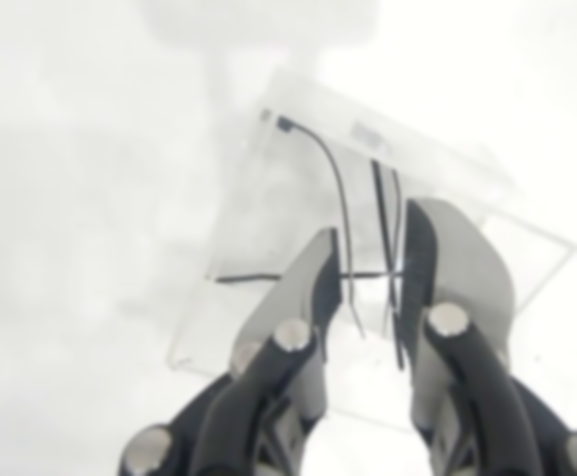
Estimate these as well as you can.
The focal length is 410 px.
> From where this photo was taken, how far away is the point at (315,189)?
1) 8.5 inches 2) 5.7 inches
2
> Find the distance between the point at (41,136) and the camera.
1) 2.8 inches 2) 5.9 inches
2
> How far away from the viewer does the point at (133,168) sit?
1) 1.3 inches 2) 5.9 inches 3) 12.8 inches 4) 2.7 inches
2
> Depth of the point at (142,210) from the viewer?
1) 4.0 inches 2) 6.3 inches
2
